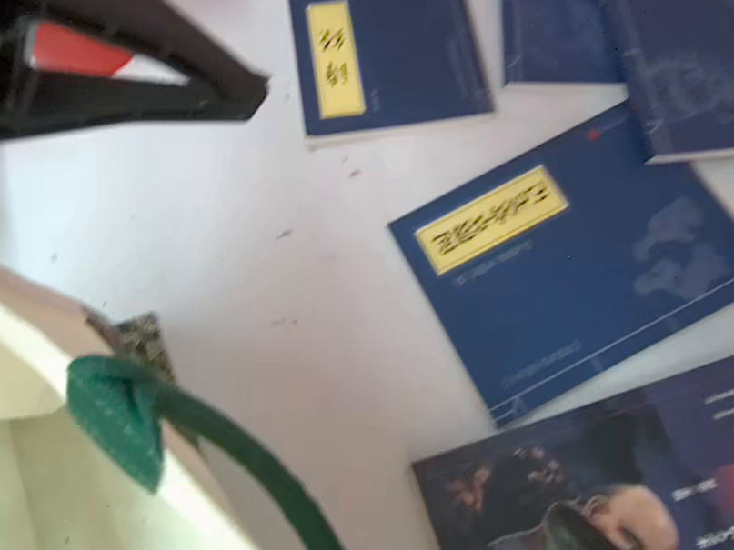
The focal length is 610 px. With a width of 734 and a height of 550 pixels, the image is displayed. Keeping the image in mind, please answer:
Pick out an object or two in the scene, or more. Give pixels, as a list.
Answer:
- green handle (115, 418)

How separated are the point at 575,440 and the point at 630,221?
0.448 ft

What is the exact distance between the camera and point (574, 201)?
1.423 ft

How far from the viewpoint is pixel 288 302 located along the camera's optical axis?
16.17 inches

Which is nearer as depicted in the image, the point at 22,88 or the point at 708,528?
the point at 22,88

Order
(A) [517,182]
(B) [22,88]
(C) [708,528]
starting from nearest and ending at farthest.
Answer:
(B) [22,88], (C) [708,528], (A) [517,182]

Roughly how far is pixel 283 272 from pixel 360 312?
0.057 metres

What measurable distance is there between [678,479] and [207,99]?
13.77 inches

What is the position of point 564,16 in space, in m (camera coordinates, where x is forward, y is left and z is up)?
(0.465, -0.141, 0.179)

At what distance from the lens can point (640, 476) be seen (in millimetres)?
396

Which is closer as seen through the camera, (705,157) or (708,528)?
(708,528)

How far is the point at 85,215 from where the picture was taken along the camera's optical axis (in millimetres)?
420

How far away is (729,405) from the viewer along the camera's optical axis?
408 mm

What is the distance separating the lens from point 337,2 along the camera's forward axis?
0.470 meters

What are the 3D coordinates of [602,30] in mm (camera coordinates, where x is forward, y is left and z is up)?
(461, -165, 167)

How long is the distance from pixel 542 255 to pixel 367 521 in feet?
0.625

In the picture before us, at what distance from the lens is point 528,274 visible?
1.383ft

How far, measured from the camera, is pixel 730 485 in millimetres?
397
